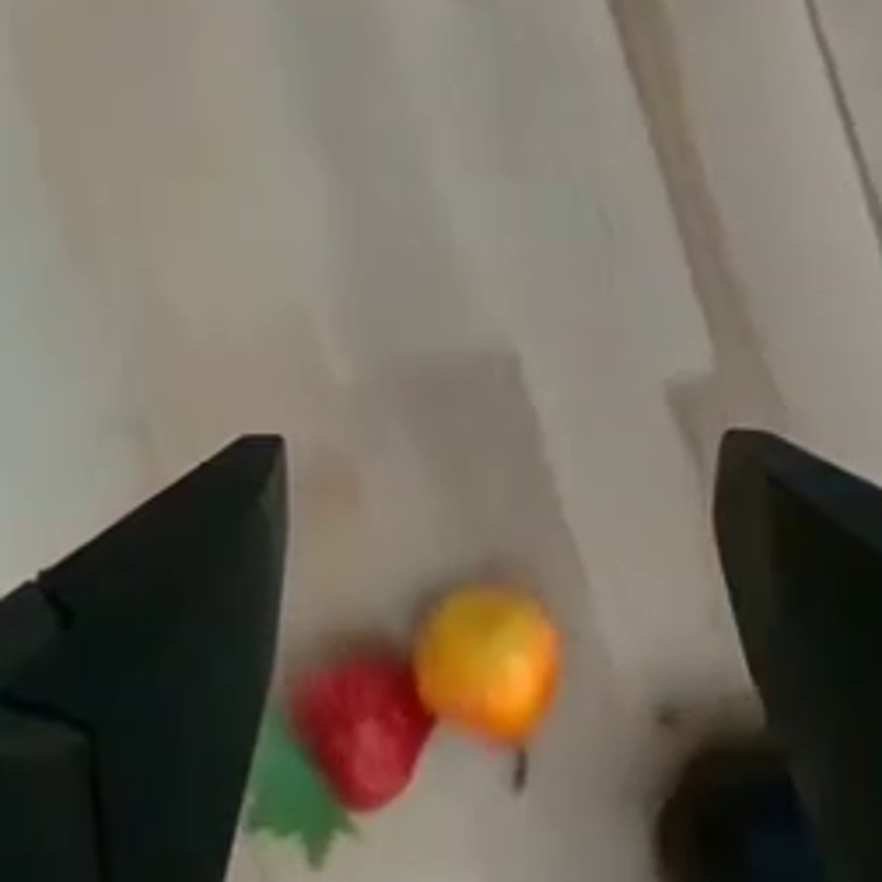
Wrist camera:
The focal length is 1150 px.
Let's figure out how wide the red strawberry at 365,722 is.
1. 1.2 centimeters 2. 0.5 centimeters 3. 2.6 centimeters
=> 3
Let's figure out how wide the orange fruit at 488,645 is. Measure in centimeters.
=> 3.0 centimeters
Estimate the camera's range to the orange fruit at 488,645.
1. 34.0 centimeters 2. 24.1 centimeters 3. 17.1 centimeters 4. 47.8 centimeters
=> 2
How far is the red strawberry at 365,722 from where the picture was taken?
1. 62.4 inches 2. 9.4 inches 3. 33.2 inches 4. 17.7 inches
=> 2
